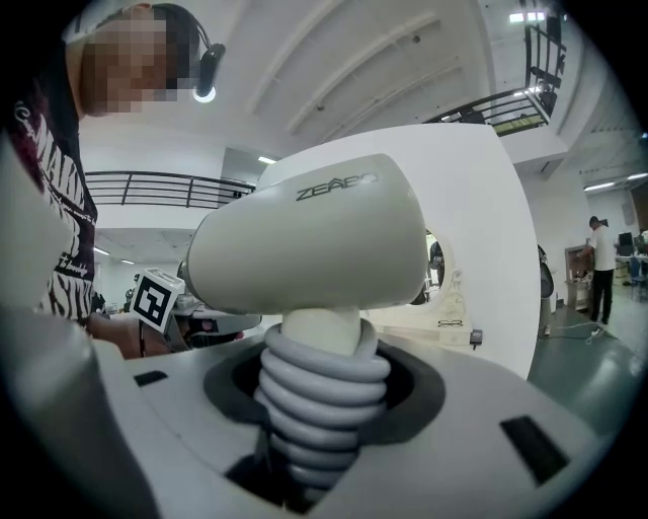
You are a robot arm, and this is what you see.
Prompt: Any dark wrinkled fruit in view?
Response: No

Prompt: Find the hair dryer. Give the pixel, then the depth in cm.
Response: (309,248), 6.3 cm

